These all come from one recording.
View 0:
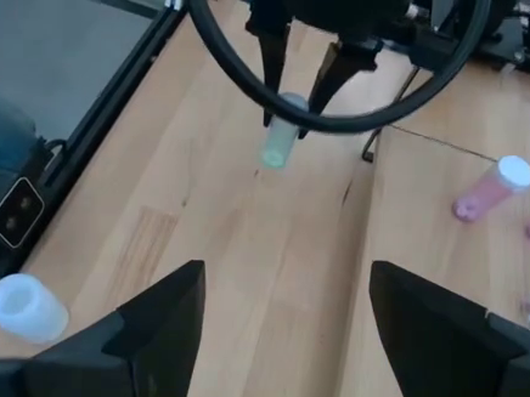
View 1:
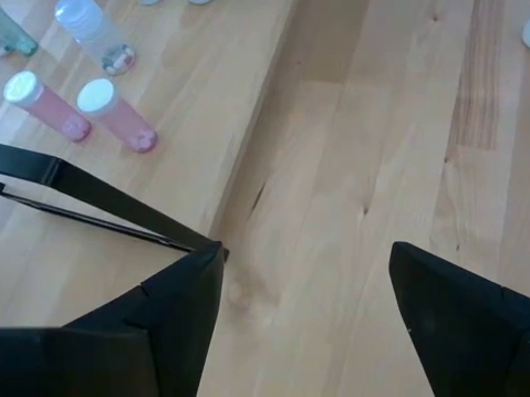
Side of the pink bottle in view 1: left.
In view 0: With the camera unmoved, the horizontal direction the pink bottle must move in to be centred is left.
